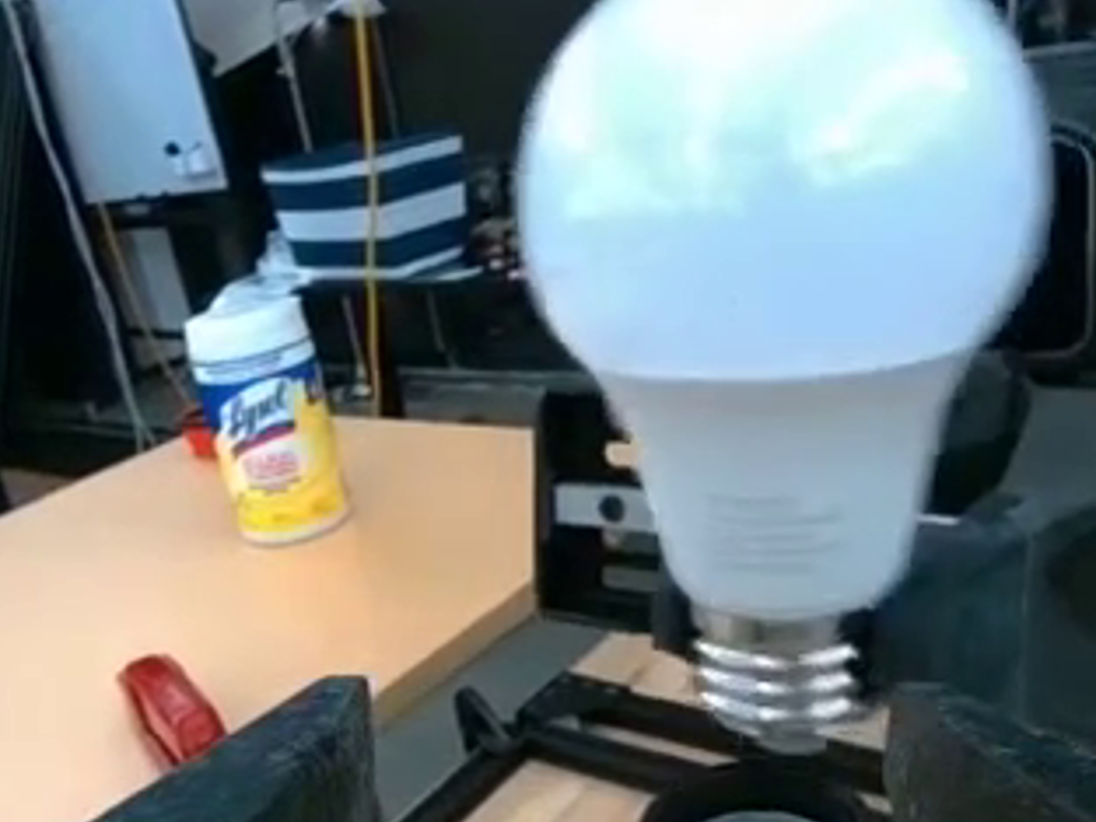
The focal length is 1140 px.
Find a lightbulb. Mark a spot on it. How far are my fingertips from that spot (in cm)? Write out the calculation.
Where the fingertips would meet: at (605, 733), depth ≈ 11.0 cm
Lightbulb: at (782, 169), depth ≈ 10.9 cm
Forward = object depth - fingertip depth = 10.9 - 11.0 = -0.1 cm
Right of the fingertips ≈ 1.7 cm
Down from the fingertips ≈ -5.4 cm
Distance = √(forward² + right² + down²) = √((-0.1)² + 1.7² + (-5.4)²) = 5.7 cm
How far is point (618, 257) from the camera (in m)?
0.118
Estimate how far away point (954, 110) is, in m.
0.111
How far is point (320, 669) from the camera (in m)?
0.807
